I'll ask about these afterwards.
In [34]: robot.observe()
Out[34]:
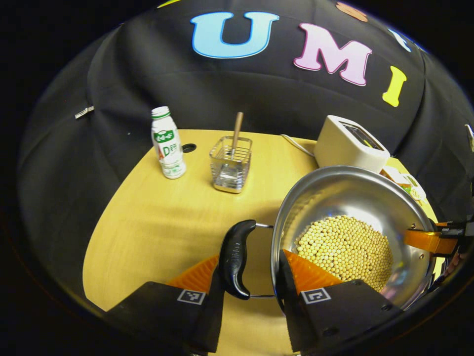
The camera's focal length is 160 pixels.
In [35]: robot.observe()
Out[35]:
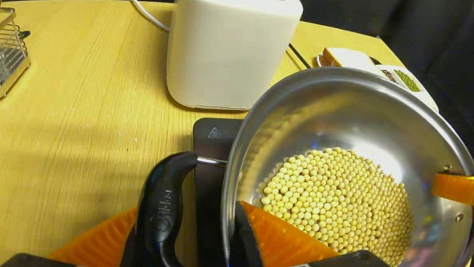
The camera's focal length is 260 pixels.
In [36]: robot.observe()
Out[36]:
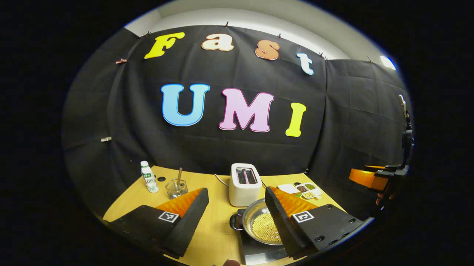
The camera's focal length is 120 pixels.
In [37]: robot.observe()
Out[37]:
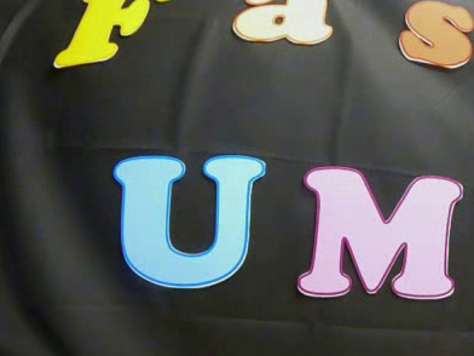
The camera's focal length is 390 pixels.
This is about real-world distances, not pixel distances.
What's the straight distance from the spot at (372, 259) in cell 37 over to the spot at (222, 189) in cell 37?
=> 13.8 inches
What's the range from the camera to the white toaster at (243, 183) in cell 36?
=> 17.7 inches
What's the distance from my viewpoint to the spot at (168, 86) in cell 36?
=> 23.9 inches
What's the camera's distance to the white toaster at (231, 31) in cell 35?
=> 8.4 inches
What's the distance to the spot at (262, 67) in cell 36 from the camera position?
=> 26.3 inches
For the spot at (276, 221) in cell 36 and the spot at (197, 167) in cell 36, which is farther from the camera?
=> the spot at (197, 167) in cell 36
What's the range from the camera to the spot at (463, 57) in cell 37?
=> 30.9 inches
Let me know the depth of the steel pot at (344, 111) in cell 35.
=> 9.4 inches
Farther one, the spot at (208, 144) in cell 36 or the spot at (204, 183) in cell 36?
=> the spot at (208, 144) in cell 36
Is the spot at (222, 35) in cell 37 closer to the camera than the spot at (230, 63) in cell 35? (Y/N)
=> N
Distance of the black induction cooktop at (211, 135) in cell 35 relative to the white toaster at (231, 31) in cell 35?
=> 4.3 inches
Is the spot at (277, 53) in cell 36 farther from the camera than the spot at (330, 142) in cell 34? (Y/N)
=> Y
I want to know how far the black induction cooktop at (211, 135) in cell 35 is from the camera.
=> 9.6 inches
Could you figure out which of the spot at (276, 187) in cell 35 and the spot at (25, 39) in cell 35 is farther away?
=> the spot at (25, 39) in cell 35
